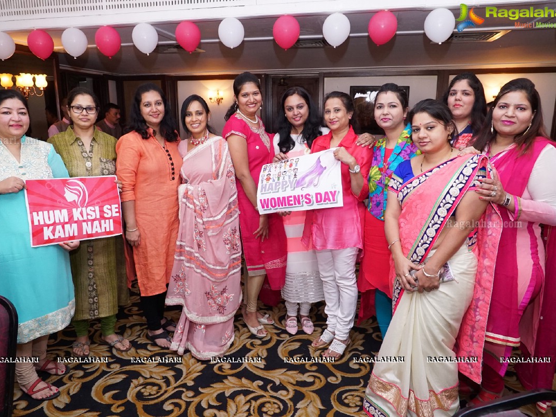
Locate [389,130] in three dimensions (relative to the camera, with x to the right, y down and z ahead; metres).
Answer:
(0.59, -0.42, 2.10)

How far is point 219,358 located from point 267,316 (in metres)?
0.55

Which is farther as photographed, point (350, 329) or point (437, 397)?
point (350, 329)

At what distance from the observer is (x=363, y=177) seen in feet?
6.92

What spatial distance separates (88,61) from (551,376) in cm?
749

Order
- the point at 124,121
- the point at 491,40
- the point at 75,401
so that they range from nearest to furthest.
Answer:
the point at 75,401 → the point at 491,40 → the point at 124,121

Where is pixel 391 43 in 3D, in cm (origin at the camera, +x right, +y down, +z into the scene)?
(158, -230, 549)

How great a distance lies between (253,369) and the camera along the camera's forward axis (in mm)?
2175

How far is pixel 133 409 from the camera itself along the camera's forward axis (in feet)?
6.10

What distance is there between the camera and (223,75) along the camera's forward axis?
8.29 meters

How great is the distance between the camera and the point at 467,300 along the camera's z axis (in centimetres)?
166

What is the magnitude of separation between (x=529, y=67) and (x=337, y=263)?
6.88m

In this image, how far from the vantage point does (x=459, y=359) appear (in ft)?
5.77

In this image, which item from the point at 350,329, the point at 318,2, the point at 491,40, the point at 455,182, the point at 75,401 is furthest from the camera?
the point at 491,40

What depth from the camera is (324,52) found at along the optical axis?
6.26 metres

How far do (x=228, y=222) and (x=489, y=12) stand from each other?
318cm

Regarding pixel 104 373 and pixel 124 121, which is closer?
pixel 104 373

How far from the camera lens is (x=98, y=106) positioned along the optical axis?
2215 millimetres

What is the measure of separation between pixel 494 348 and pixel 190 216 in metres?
1.64

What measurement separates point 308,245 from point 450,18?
2.15 m

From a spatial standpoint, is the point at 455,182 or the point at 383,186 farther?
the point at 383,186

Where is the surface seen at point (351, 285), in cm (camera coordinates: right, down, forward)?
(42, 44, 225)

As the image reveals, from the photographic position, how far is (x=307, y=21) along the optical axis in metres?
3.83
